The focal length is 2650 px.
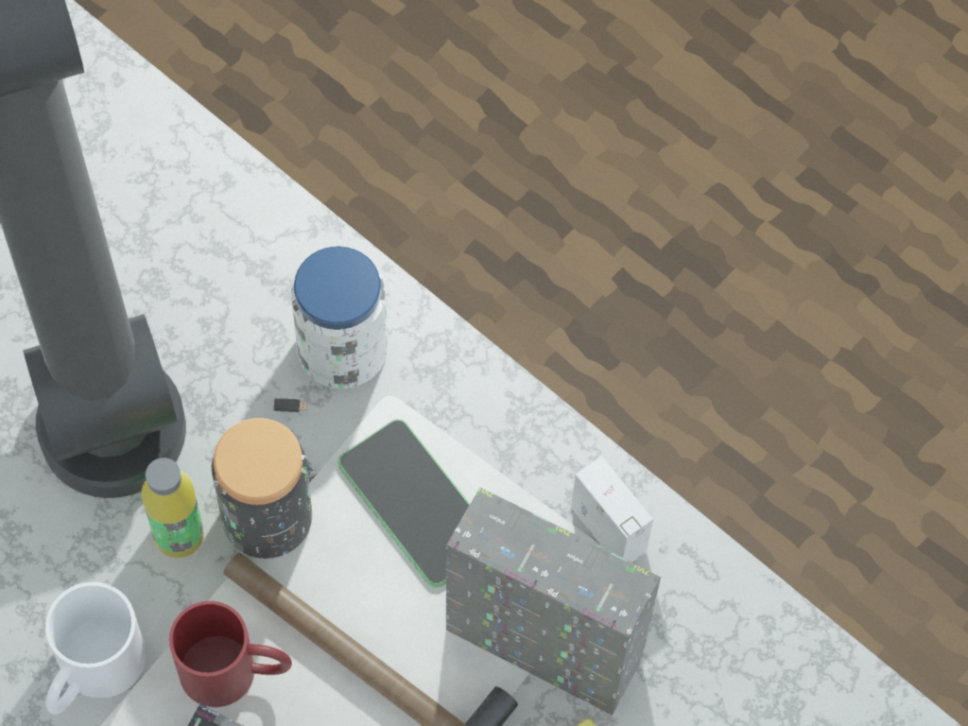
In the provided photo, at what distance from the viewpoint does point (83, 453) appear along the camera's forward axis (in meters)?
2.370

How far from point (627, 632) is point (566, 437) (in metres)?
0.351

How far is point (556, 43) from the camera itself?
357.9 centimetres

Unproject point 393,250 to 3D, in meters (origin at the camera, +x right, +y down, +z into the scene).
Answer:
(-0.117, -0.147, 3.449)

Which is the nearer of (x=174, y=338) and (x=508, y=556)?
(x=508, y=556)

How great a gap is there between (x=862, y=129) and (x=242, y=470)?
1.489 m

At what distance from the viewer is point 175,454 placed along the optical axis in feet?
7.993

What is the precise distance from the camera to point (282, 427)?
7.568 feet

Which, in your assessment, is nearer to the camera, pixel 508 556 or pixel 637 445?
pixel 508 556

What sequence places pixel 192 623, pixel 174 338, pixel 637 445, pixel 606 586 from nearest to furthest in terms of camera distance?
pixel 606 586 → pixel 192 623 → pixel 174 338 → pixel 637 445

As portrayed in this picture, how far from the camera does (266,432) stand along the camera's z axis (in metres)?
2.305

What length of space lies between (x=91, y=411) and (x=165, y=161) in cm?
35.4

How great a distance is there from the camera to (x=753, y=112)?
3540 millimetres

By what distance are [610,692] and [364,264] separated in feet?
1.443

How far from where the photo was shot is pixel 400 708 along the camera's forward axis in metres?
2.344

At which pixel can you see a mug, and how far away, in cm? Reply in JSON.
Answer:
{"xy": [93, 644], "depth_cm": 237.8}

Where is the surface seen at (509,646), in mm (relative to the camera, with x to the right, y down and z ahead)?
(22, 249, 2335)

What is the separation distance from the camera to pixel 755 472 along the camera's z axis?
10.928ft
